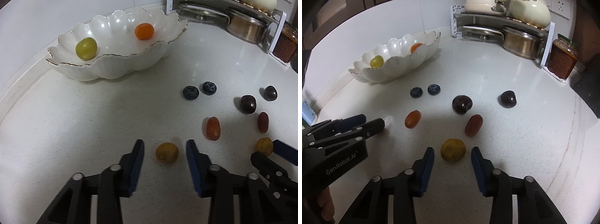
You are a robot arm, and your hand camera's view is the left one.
* **the brownish-yellow round fruit at (x=167, y=152) width across:** 2 cm.
* **which farther the green fruit at (x=86, y=49) vs the brownish-yellow round fruit at (x=167, y=152):** The green fruit.
